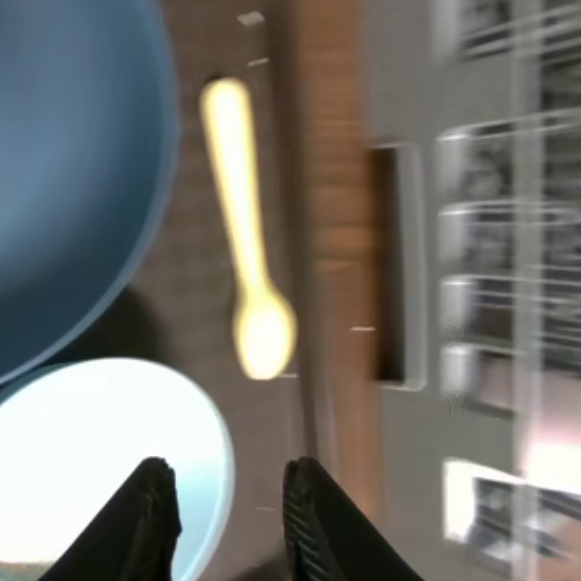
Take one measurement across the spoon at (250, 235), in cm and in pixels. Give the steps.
True span: about 16.2 cm
Endpoints: (228, 77), (271, 378)
Span in the image = sqrt((271 - 228)^2 + (378 - 77)^2) = 304 px
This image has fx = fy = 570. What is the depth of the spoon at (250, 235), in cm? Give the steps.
Depth = focal length * true span / span in the image = 570 * 16.2 / 304 = 30.4 cm
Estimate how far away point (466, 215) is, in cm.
31.2
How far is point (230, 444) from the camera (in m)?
0.32
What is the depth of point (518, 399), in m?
0.30
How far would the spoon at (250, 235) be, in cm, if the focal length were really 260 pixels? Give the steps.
Depth = focal length * true span / span in the image = 260 * 16.2 / 304 = 13.9 cm
